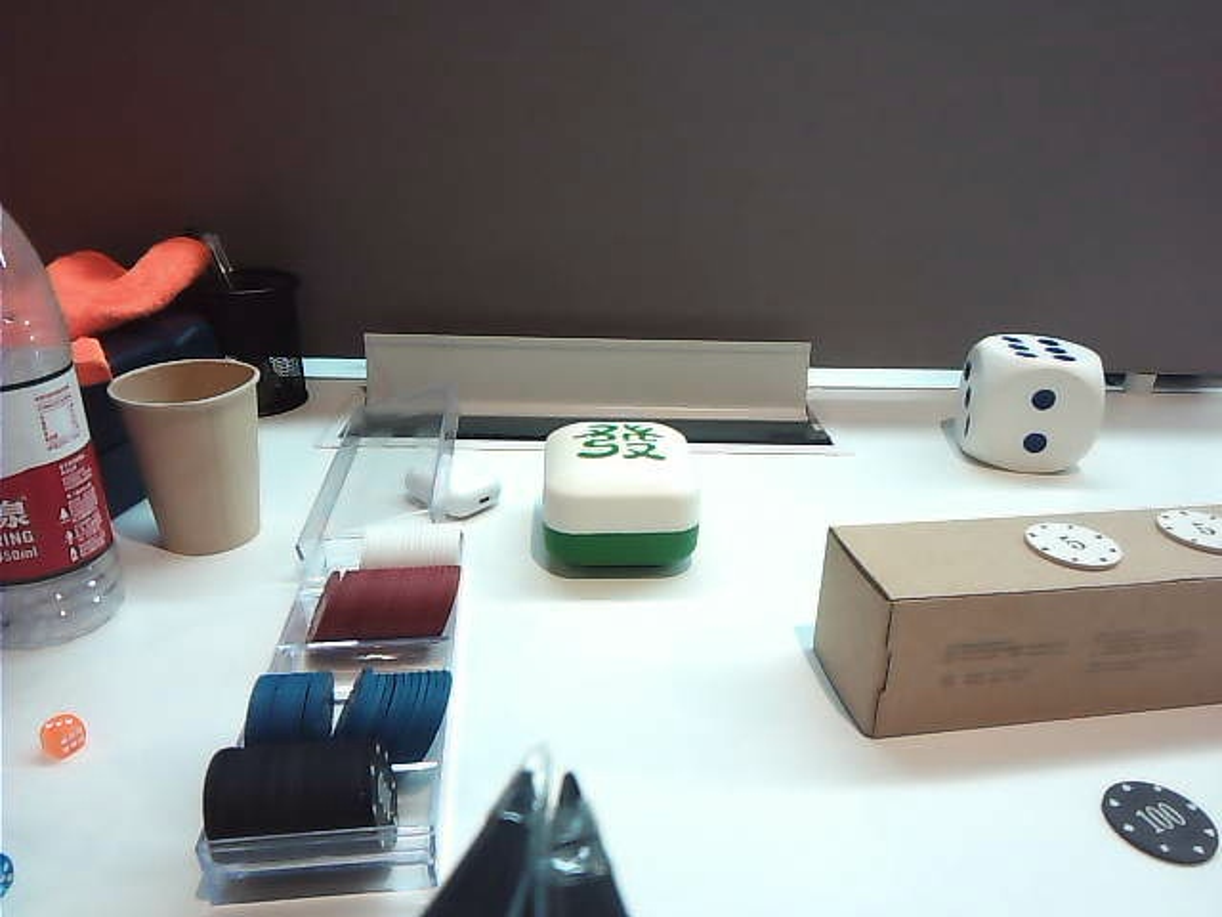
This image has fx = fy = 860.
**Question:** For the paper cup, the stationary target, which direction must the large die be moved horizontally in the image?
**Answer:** left

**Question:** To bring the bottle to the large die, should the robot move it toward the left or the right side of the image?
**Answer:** right

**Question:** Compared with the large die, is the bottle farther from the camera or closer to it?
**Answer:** closer

